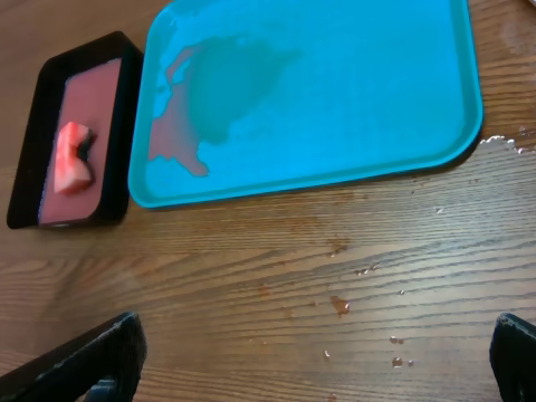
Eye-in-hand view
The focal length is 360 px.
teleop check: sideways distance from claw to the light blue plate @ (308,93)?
Left: 0.4 inches
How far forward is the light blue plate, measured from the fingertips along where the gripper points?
13.1 inches
